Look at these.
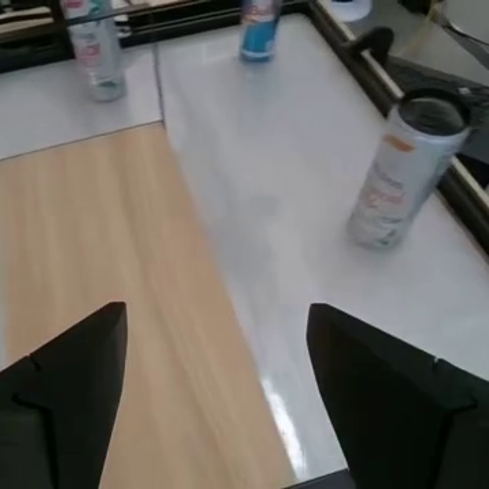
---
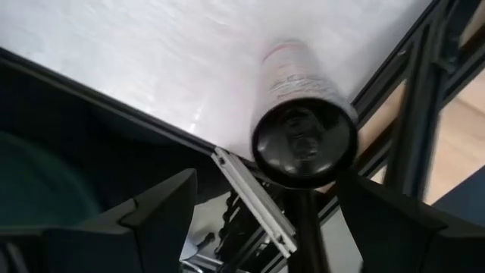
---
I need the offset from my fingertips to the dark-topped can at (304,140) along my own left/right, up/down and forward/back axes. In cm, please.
Right 1.7 cm / up 1.2 cm / forward 1.6 cm
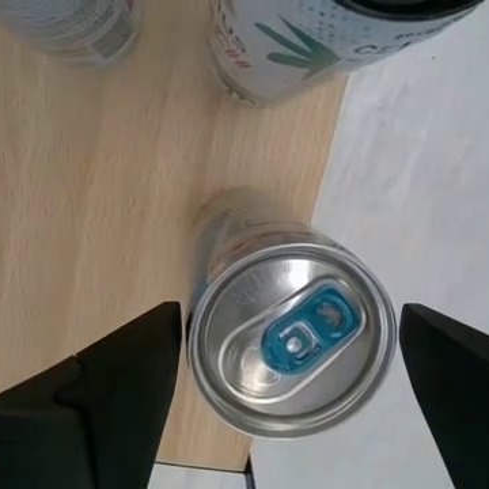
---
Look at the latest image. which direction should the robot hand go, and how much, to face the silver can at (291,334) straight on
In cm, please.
Left 0.1 cm / down 0.2 cm
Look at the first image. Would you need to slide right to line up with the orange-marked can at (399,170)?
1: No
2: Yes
2
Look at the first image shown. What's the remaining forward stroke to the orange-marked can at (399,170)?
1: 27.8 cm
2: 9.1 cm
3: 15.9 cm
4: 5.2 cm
1
